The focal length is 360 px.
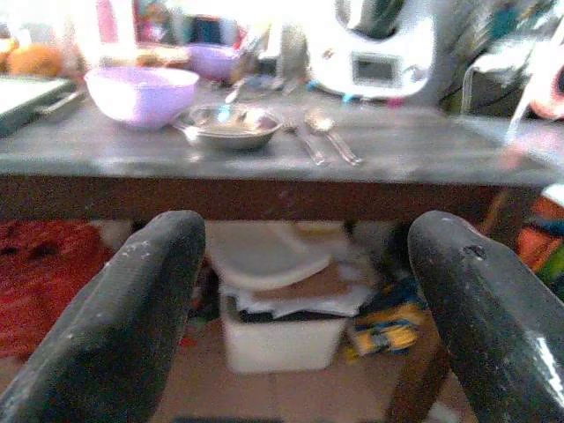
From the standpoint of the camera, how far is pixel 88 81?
1.436 feet

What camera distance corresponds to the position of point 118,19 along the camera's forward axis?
57.1 centimetres

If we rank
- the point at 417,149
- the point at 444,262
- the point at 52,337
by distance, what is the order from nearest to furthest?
the point at 52,337, the point at 444,262, the point at 417,149

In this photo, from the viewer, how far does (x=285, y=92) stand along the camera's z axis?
0.788m

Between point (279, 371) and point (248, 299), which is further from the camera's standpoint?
point (279, 371)

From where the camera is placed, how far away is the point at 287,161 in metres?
0.426

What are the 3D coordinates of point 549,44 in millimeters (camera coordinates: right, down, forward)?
(555, -349, 746)

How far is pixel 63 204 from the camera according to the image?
0.391m

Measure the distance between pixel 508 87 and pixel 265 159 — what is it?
734 mm

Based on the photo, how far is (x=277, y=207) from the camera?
441 millimetres

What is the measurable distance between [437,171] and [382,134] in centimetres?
14.0

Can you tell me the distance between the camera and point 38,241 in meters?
0.627

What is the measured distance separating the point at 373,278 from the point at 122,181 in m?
0.740

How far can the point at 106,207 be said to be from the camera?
40.0 centimetres

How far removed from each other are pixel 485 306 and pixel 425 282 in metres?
0.027

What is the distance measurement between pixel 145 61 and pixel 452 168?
1.897 ft

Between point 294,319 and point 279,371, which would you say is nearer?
point 294,319

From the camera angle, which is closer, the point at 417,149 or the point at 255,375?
the point at 417,149

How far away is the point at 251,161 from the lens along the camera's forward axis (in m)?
0.415

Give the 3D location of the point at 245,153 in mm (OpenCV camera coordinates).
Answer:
(-49, -68, 429)

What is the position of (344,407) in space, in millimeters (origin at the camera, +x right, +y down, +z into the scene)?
(148, 503, 898)

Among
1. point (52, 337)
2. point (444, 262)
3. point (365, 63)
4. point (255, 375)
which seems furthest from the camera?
point (255, 375)

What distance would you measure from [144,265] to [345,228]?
1.002m
